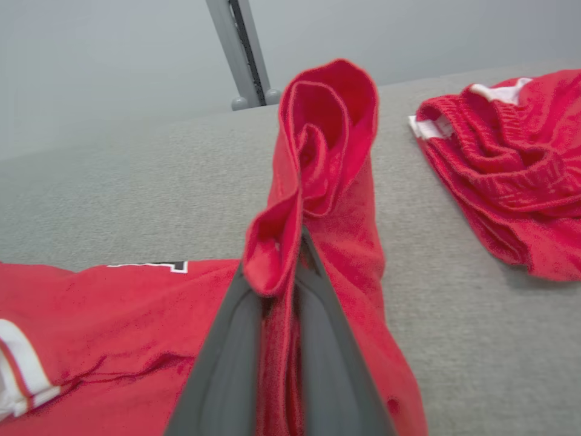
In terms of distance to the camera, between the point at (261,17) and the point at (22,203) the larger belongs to the point at (261,17).
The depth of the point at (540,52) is 53.6 centimetres.
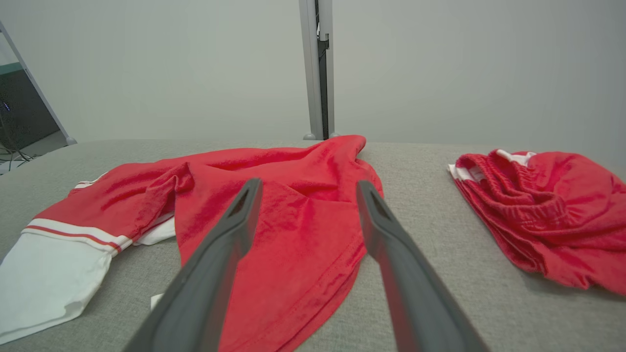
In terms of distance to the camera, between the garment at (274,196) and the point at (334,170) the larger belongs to the point at (334,170).
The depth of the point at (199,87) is 70.4 centimetres.
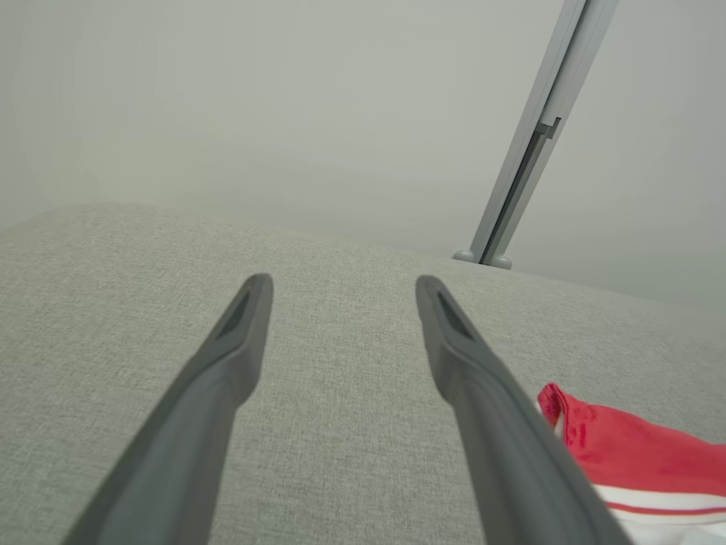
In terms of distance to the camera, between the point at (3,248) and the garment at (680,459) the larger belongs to the point at (3,248).
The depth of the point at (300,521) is 17.4 centimetres.
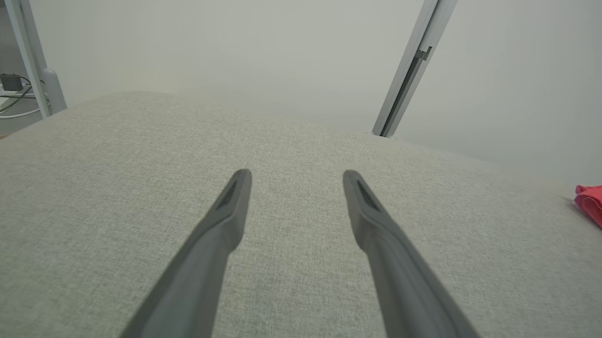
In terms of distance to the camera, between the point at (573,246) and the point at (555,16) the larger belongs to the point at (555,16).
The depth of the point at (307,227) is 22.1 centimetres.
